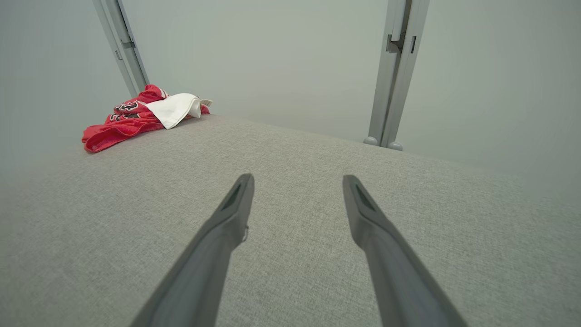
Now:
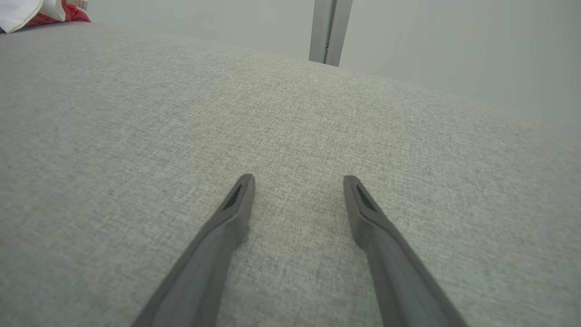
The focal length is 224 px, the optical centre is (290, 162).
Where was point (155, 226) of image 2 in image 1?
[340, 288]
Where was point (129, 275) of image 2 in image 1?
[338, 316]
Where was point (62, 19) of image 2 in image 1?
[199, 116]
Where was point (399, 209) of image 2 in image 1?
[484, 285]
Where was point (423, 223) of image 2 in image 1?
[501, 296]
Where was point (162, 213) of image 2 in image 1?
[341, 280]
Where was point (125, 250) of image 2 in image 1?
[330, 301]
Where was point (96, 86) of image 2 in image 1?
[259, 184]
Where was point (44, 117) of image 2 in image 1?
hidden
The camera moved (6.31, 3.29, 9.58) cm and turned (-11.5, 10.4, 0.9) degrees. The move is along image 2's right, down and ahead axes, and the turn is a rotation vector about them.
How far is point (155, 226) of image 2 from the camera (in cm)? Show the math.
Same point in image 1: (340, 288)
Lens distortion: small
With the camera's turn undone = (340, 288) rotated by (11.5, -10.4, -0.9) degrees = (297, 232)
Parallax in x = 297 - 155 = 142 px
Pixels from centre = 297 - 290 = 7 px
Depth = (focal length * move right - pixels from centre * move ahead) / parallax = (224 * 6.31 - 7 * 9.58) / 142 = (1413.44 - 67.06) / 142 = 1346.38 / 142 = 9.5 cm
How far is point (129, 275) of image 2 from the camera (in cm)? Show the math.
Same point in image 1: (338, 316)
Lens distortion: small
With the camera's turn undone = (338, 316) rotated by (11.5, -10.4, -0.9) degrees = (296, 254)
Parallax in x = 296 - 129 = 167 px
Pixels from centre = 296 - 290 = 6 px
Depth = (focal length * move right - pixels from centre * move ahead) / parallax = (224 * 6.31 - 6 * 9.58) / 167 = (1413.44 - 57.48) / 167 = 1355.96 / 167 = 8.1 cm
